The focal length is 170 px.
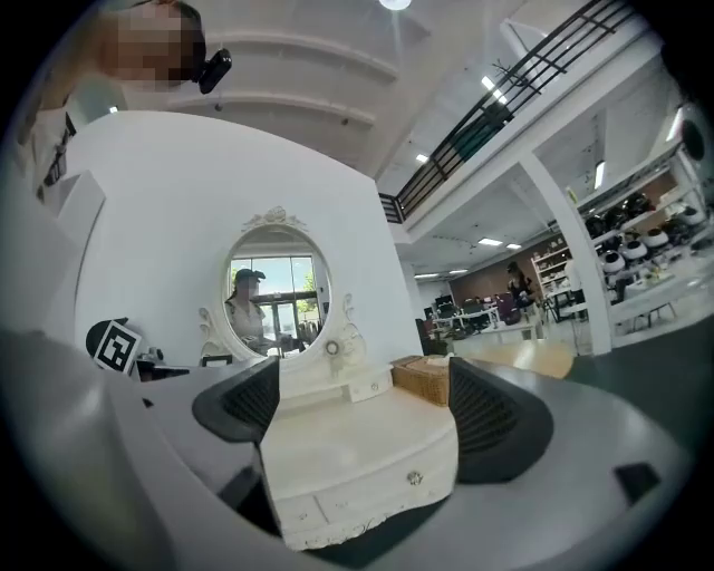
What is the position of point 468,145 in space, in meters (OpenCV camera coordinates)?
(1.813, -2.246, 2.087)

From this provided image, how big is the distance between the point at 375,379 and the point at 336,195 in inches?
38.94

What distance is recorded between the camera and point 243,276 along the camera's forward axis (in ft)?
2.071

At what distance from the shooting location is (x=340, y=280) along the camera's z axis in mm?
765

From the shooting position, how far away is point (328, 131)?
11.769ft

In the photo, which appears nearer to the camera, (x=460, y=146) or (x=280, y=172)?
(x=280, y=172)

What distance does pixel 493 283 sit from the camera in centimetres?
473.4

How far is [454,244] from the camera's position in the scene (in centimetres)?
420.7

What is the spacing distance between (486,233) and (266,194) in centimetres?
495.9

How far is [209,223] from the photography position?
1.931 ft

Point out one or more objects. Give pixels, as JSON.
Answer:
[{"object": "drawer", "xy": [379, 493]}]

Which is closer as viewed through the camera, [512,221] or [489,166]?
[489,166]

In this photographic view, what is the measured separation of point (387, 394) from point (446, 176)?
11.182 ft

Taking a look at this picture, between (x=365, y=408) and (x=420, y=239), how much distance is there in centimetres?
338.8

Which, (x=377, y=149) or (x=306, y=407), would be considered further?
(x=377, y=149)

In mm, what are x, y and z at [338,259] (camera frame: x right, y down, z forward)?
(-105, -94, 800)

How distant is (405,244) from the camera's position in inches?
137.94

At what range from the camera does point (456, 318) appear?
538.4cm
